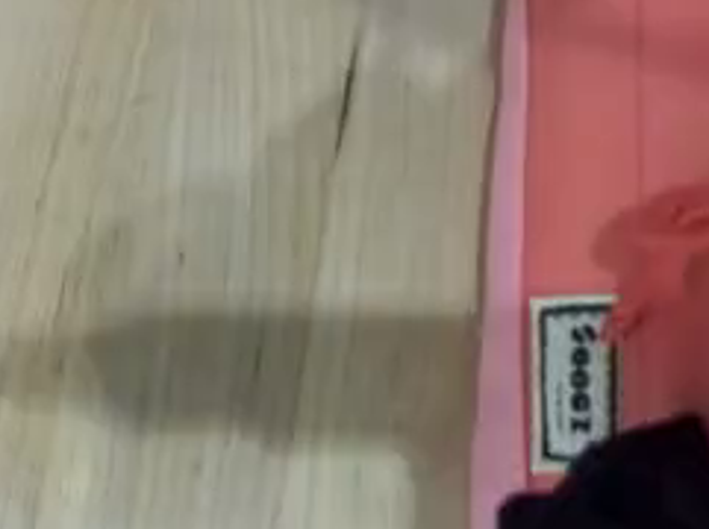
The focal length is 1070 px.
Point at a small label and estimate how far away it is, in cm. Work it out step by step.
Location: (566, 389)
Opposite edges: (531, 384), (616, 384)
Apparent size = 616 - 531 = 85 px
Actual size ≈ 1.6 cm
Distance from the camera = focal length * actual size / apparent size = 1070 * 1.6 / 85 = 20.1 cm
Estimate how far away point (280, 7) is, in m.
0.270
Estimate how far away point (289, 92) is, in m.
0.268
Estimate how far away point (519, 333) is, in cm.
21.1
